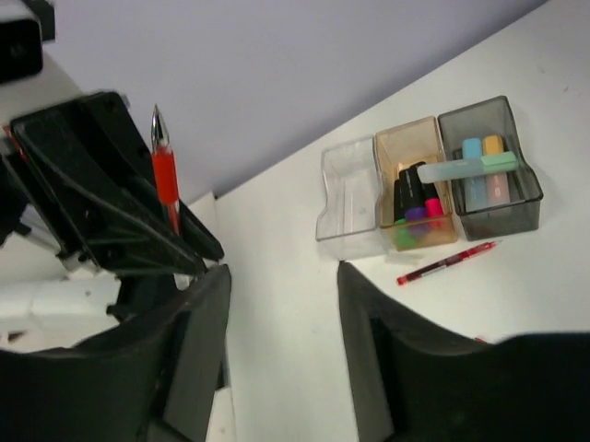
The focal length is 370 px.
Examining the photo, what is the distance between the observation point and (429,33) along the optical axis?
59.0cm

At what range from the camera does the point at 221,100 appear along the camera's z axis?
23.70 inches

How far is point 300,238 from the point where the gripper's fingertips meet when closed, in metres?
0.40

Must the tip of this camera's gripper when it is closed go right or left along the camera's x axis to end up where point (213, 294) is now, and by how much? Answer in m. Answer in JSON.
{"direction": "left", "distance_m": 0.021}

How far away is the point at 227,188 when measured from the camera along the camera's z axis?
739 millimetres

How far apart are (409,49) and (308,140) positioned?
23.1cm

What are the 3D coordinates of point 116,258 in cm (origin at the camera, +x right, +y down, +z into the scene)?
(-11.5, 2.2, 23.1)

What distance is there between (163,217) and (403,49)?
0.55m

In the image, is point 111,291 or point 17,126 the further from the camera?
point 111,291

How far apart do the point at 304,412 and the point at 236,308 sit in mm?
186

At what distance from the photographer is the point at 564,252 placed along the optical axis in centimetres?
36.7

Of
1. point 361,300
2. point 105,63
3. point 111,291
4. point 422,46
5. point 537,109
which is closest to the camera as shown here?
point 361,300

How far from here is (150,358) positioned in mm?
66

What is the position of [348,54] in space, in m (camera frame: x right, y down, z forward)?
(0.083, -0.275, 0.589)

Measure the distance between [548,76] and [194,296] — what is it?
58.0 centimetres

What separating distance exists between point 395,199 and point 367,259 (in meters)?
0.09

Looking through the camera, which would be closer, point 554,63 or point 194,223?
point 194,223

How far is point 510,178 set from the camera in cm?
43.0

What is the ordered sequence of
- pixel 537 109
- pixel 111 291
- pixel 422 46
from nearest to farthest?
pixel 111 291
pixel 537 109
pixel 422 46

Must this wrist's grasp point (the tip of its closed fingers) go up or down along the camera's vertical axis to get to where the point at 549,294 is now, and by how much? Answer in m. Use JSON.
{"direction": "down", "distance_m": 0.050}

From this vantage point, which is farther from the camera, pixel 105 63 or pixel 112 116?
pixel 105 63

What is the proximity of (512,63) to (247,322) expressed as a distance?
1.777ft

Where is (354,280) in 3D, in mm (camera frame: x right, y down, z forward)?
(19, 18, 119)

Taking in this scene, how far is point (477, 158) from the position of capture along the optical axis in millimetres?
422

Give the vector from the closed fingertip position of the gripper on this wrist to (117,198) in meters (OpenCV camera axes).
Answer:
(-0.094, -0.033, 0.052)

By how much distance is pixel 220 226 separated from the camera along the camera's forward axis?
65.9 centimetres

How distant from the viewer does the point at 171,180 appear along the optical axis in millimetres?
185
